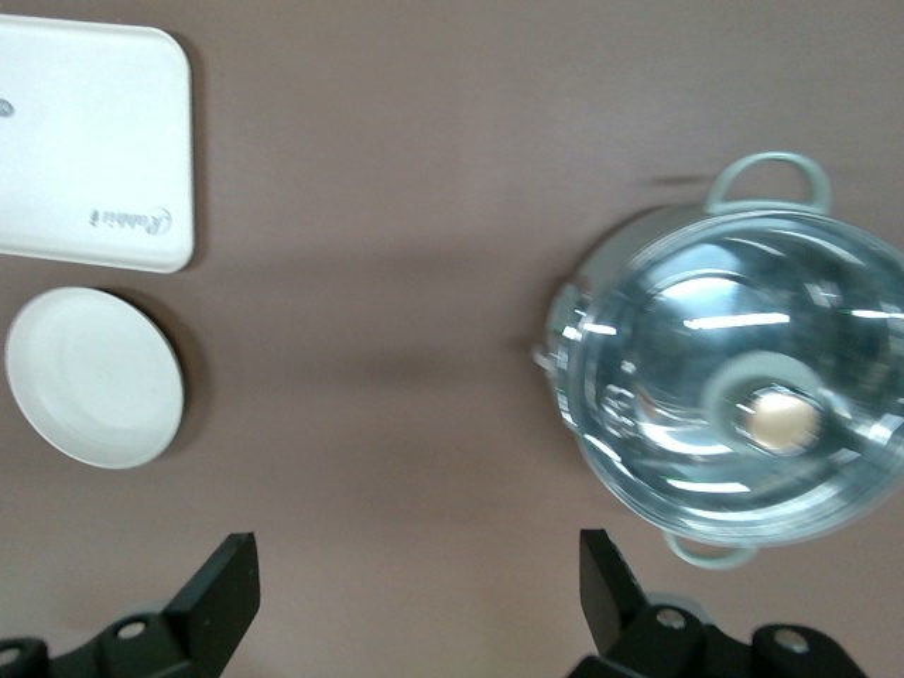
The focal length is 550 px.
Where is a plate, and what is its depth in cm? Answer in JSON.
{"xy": [95, 377], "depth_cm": 59.2}
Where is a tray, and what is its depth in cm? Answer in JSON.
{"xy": [92, 147], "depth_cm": 52.6}
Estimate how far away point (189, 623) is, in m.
0.113
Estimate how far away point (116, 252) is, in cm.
55.1
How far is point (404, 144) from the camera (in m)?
0.489
